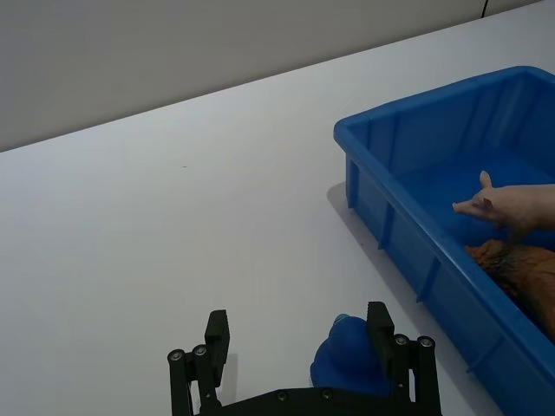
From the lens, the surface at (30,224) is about 289 mm away.
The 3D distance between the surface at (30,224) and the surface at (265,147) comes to 217 mm.
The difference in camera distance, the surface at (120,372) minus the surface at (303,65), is -264 mm.
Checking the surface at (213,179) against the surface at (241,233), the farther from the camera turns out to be the surface at (213,179).
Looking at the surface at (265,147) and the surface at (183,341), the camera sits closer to the surface at (183,341).
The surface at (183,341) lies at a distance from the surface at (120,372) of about 39 mm.
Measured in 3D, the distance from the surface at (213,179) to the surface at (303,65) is 247 mm.
